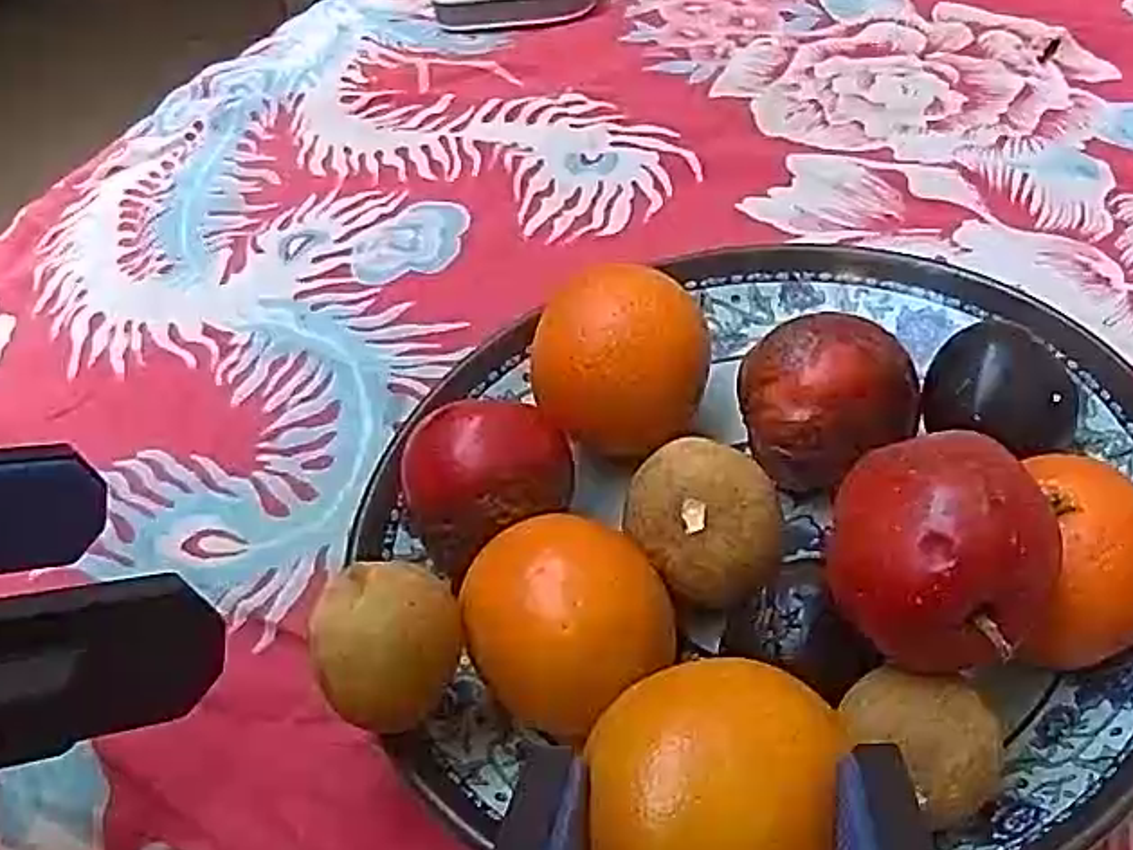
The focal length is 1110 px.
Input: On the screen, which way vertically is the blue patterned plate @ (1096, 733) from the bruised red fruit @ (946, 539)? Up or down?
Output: Down
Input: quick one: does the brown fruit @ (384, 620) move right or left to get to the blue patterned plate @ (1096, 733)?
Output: Right
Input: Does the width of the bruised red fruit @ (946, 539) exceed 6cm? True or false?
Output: False
